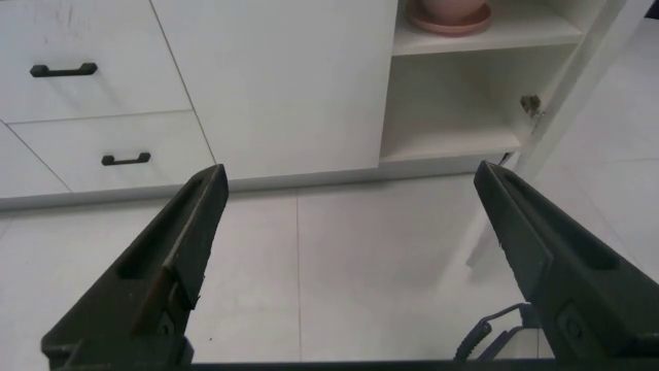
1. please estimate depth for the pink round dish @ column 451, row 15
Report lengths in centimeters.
65 cm
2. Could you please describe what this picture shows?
Two dark gripper fingers reach over a pale tiled floor towards a white cabinet with drawers and an open section holding pink dishware.
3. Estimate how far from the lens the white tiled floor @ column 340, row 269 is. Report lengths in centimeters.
80 cm
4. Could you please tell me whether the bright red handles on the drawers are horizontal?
They're roughly horizontal, but black, not red.
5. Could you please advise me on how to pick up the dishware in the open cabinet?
Grip it gently and keep it level, as it may be breakable and one piece rests on another.
